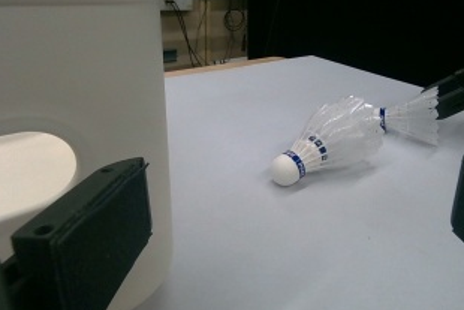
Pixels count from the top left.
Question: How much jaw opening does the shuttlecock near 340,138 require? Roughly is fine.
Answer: 5 centimeters

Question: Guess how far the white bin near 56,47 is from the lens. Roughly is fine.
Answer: 9 centimeters

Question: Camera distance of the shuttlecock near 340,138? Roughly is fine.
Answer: 28 centimeters

